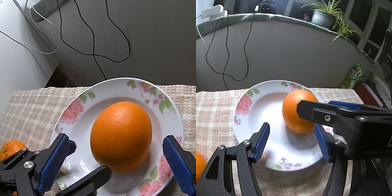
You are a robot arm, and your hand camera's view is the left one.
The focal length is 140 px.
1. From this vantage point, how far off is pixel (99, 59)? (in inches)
23.3 inches
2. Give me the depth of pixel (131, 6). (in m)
0.356 meters
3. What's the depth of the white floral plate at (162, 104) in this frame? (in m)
0.156 meters
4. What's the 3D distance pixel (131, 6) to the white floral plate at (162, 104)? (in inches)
13.6 inches
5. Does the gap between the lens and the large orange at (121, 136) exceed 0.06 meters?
Yes
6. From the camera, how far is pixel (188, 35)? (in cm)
35.6 centimeters
